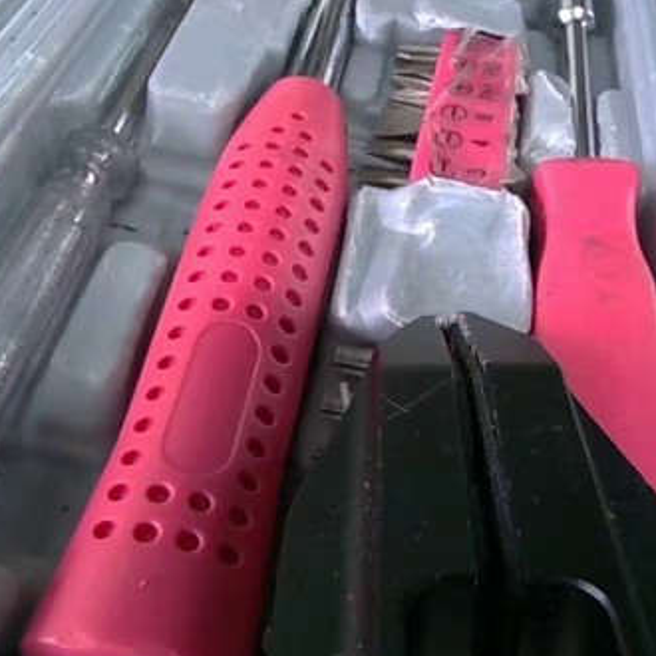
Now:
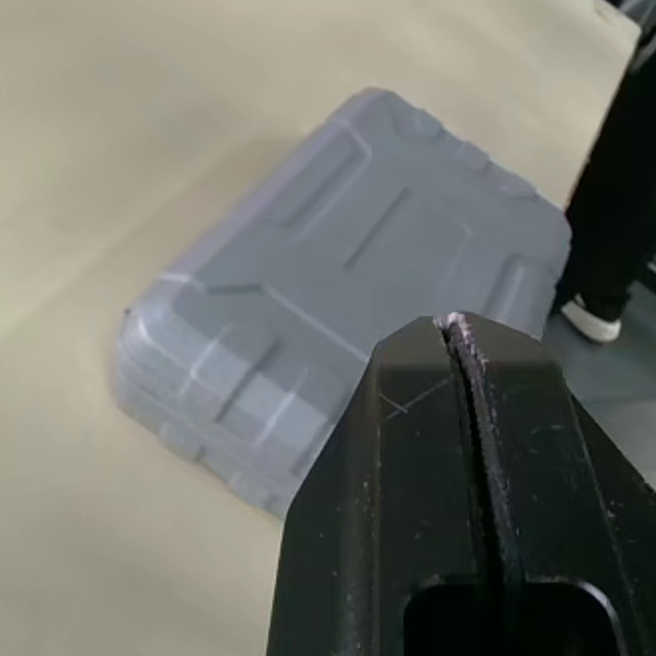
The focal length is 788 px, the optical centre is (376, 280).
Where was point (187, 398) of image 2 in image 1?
out of view
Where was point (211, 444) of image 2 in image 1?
out of view
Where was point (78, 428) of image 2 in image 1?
out of view
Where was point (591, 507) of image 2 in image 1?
on the gripper
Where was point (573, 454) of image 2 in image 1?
on the gripper
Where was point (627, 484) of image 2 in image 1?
on the gripper
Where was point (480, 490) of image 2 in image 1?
on the gripper
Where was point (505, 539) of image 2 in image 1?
on the gripper
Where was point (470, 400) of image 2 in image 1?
on the gripper
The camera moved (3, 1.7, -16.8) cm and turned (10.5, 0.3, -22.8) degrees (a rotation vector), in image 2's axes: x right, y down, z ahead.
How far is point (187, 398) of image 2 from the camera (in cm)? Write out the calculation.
Match in image 1: out of view, so can't triangulate
Estimated depth ≈ 22.1 cm
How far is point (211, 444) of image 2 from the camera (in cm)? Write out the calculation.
Match in image 1: out of view, so can't triangulate
Estimated depth ≈ 22.7 cm
